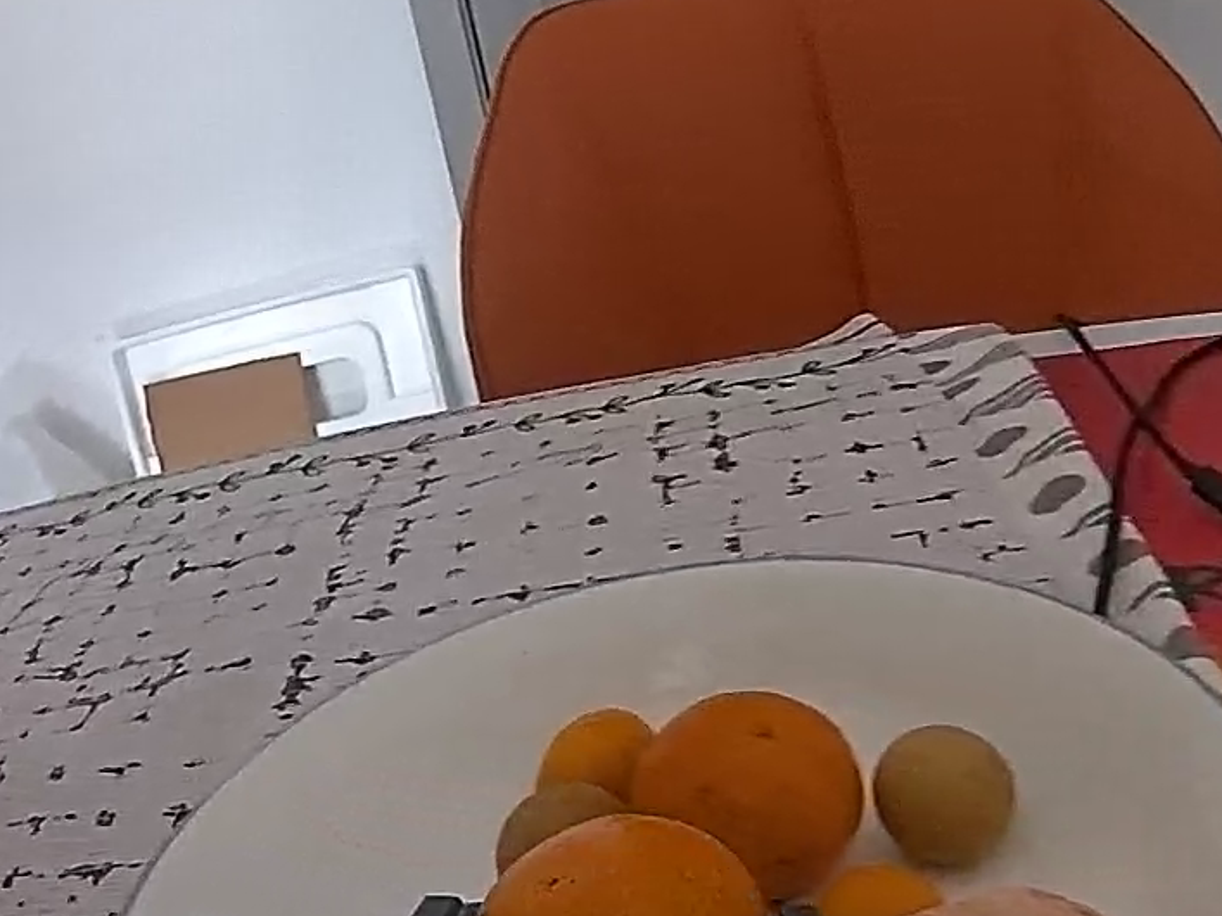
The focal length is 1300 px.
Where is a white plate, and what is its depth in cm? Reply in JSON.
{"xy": [1153, 809], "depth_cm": 21.2}
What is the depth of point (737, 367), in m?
0.514
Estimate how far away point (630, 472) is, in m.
0.430
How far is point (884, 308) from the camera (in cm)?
76.7
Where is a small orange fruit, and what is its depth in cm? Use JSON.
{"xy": [749, 771], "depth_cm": 22.9}
